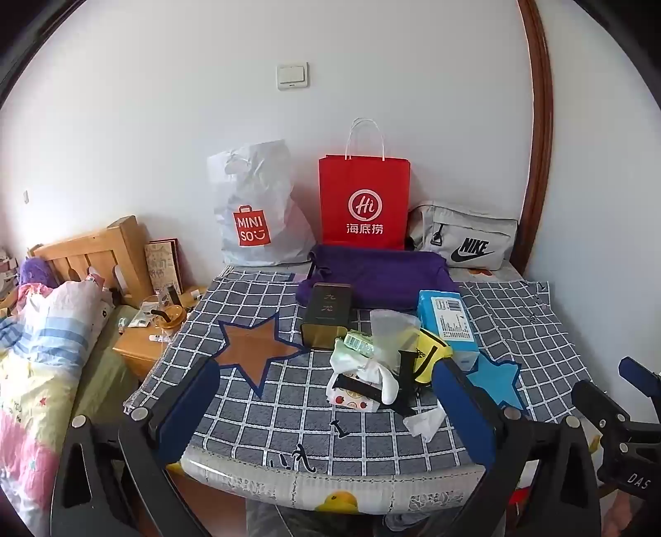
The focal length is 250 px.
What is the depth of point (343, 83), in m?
0.529
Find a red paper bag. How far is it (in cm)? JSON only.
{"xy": [363, 193], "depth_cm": 59.5}
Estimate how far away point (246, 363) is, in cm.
40.7
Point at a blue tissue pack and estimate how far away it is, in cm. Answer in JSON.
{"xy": [441, 310], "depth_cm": 42.7}
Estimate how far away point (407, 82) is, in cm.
51.2
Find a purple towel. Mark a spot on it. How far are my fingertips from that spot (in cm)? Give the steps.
Where the fingertips would meet: pixel (326, 353), depth ≈ 13.1 cm
Purple towel: pixel (384, 278), depth ≈ 61.3 cm
Ahead = object depth − fingertip depth = 61.3 − 13.1 = 48.2 cm
Right of the fingertips ≈ 14.2 cm
Down from the fingertips ≈ -5.6 cm
Straight-line distance = √(ahead² + right² + down²) = √(48.2² + 14.2² + (-5.6)²) = 50.6 cm
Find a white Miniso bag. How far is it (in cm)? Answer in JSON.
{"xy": [265, 228], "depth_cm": 57.6}
